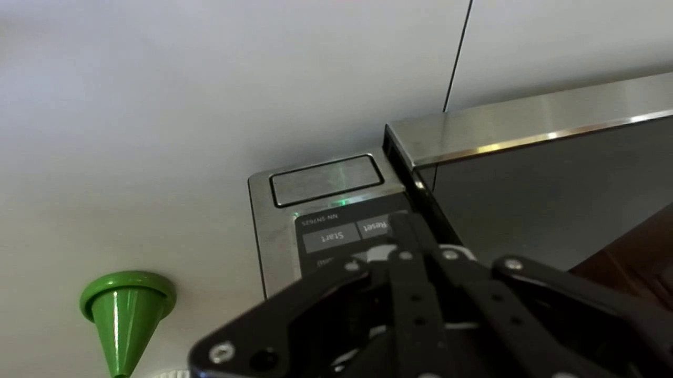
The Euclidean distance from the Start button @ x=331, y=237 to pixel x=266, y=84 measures 10 cm.
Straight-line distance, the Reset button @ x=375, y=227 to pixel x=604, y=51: 22 cm.
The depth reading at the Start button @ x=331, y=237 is 20 cm.
